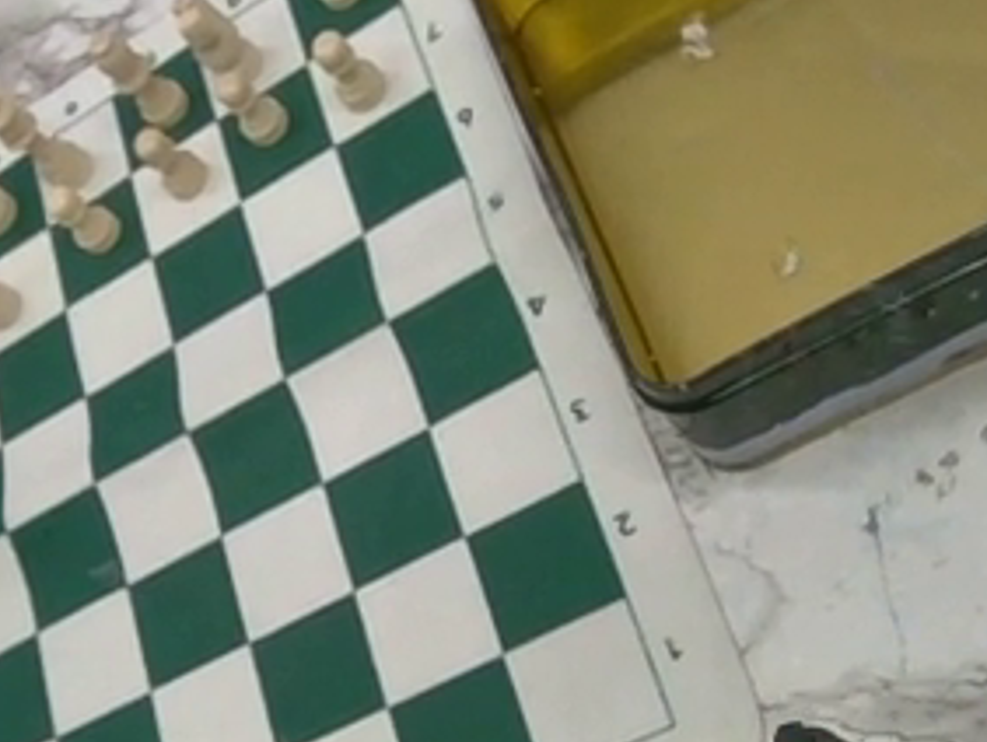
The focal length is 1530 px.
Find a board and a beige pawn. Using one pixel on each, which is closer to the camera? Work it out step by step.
Board: at (232, 575), depth: about 46.4 cm
Beige pawn: at (159, 99), depth: about 52.5 cm
Comparison: 46.4 < 52.5
Closer: board
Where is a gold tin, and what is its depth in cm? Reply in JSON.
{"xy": [932, 15], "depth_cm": 40.5}
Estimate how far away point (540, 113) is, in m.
0.404
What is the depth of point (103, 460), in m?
0.497
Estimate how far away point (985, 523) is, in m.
0.365
